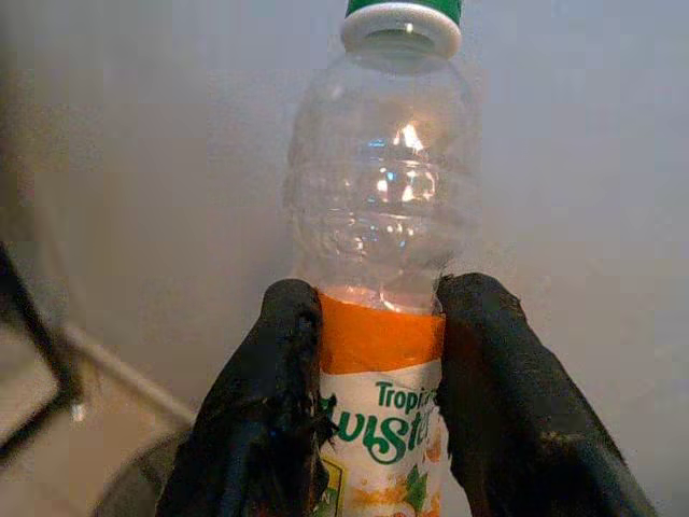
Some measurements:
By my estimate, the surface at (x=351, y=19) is 0.079 metres from the camera.
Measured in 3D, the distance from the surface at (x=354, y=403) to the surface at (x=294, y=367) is 0.019 metres.
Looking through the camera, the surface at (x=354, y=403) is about 0.086 metres away.
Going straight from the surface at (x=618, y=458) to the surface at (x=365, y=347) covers 0.043 metres.
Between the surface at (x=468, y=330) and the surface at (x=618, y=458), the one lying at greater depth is the surface at (x=468, y=330).
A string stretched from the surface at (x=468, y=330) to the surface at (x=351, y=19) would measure 0.061 metres.
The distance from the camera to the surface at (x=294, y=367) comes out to 0.073 metres.
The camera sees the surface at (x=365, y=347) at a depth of 0.084 metres.
